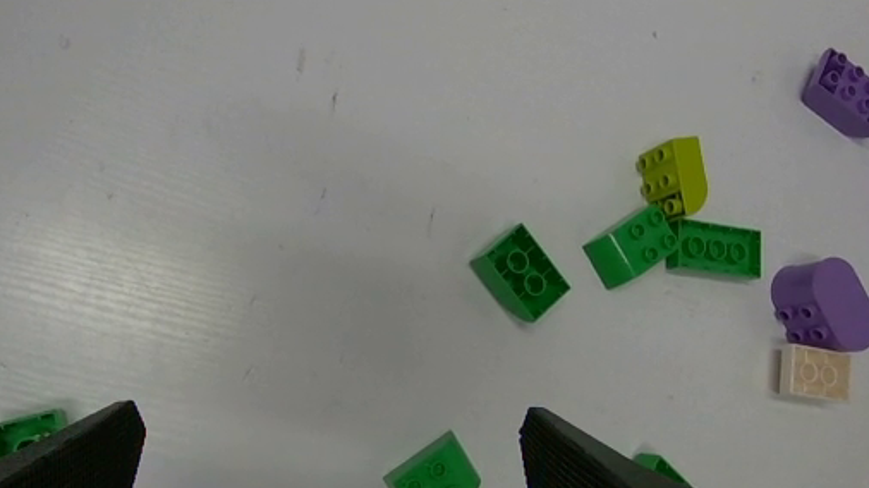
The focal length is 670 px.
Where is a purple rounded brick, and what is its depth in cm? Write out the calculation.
Position in the image: (825, 306)
Edge pixels: (815, 264), (833, 350)
Apparent size = sqrt((833 - 815)^2 + (350 - 264)^2) = 88 px
True size ≈ 5.6 cm
Distance = focal length * true size / apparent size = 670 * 5.6 / 88 = 42.6 cm
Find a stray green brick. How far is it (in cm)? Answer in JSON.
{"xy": [435, 481], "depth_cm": 35.4}
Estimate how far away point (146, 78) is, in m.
0.349
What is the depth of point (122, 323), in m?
0.337
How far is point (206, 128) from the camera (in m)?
0.355
